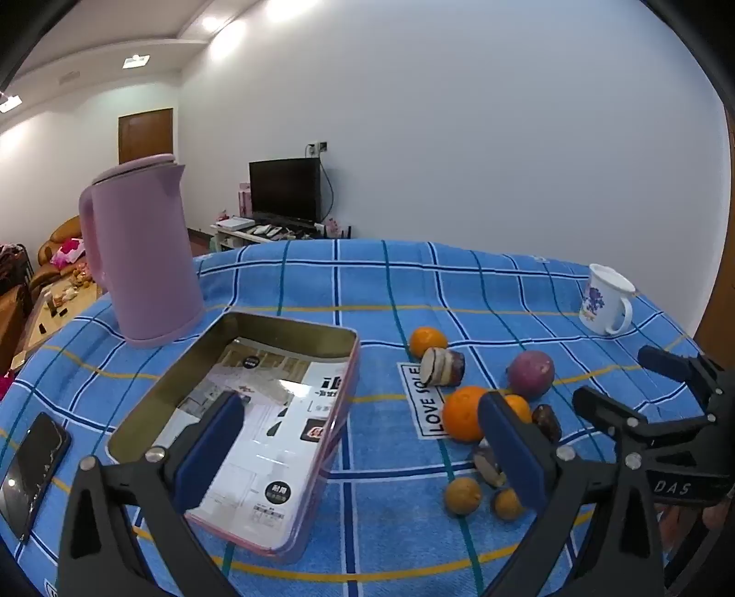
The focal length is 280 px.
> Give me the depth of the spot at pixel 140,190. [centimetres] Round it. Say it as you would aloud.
Twenty-one centimetres.
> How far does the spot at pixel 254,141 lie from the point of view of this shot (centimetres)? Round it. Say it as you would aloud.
One hundred ninety-seven centimetres.
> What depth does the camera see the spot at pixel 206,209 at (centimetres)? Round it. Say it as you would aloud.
Two hundred eighty-five centimetres.
